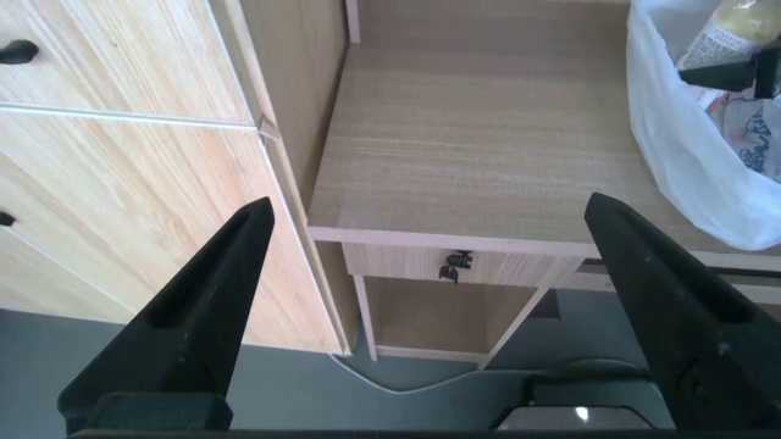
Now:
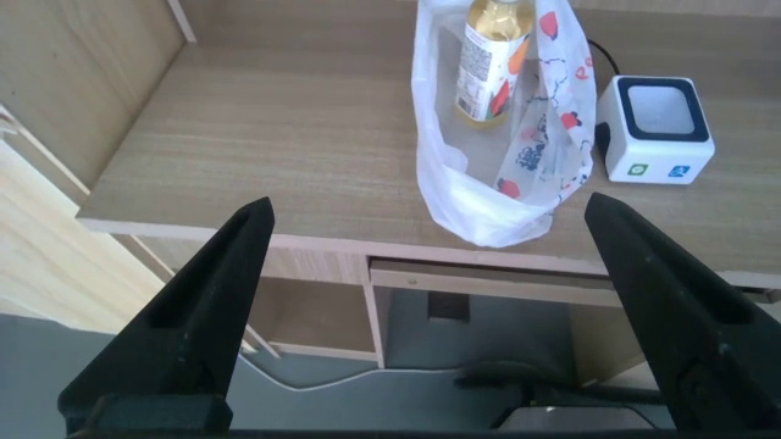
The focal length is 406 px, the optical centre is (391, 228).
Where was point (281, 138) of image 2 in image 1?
[488, 141]
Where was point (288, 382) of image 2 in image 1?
[388, 385]
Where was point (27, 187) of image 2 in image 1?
[249, 195]
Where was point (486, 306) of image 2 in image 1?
[575, 304]
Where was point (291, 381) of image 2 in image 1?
[391, 384]
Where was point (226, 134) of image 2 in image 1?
[430, 138]
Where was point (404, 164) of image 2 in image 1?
[622, 167]
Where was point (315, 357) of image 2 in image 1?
[413, 360]
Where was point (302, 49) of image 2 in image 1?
[469, 50]
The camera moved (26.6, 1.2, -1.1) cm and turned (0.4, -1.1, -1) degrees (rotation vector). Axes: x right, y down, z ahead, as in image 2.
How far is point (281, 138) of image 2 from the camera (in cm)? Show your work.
In image 1: (488, 141)
Lens distortion: small
Without the rotation = (488, 141) rotated by (-0.4, 1.1, 1) degrees = (498, 145)
Parallax in x = 498 − 281 = 217 px
Pixels from centre = 498 − 391 = 107 px
Depth = (focal length × move right − pixels from centre × move ahead) ÷ parallax = (406 × 26.6 − 107 × (-1.1)) ÷ 217 = (10799.6 − (-117.7)) ÷ 217 = 10917.3 ÷ 217 = 50.3 cm
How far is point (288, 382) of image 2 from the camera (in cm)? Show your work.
In image 1: (388, 385)
Lens distortion: small
Without the rotation = (388, 385) rotated by (-0.4, 1.1, 1) degrees = (393, 388)
Parallax in x = 393 − 288 = 105 px
Pixels from centre = 393 − 391 = 2 px
Depth = (focal length × move right − pixels from centre × move ahead) ÷ parallax = (406 × 26.6 − 2 × (-1.1)) ÷ 105 = (10799.6 − (-2.2)) ÷ 105 = 10801.8 ÷ 105 = 102.9 cm
